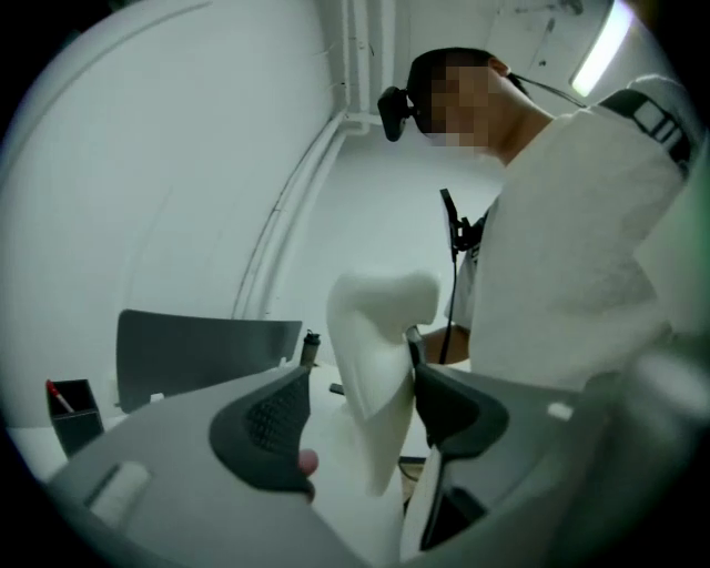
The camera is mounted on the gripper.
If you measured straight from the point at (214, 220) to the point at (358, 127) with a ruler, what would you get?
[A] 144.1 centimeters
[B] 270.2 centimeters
[A] 144.1 centimeters
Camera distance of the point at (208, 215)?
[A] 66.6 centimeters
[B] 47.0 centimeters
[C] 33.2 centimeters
[B] 47.0 centimeters
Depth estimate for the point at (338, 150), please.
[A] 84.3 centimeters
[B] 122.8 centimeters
[B] 122.8 centimeters
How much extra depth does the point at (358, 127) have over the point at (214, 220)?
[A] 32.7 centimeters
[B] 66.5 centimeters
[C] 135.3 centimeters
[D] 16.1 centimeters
[B] 66.5 centimeters
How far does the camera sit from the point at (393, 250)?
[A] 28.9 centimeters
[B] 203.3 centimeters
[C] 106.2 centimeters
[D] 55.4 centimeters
[C] 106.2 centimeters
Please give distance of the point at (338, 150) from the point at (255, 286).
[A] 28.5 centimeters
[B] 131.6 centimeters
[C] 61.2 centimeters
[B] 131.6 centimeters
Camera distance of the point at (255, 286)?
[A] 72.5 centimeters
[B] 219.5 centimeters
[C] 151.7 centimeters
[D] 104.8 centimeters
[A] 72.5 centimeters
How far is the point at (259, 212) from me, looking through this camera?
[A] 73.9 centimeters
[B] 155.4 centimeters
[A] 73.9 centimeters
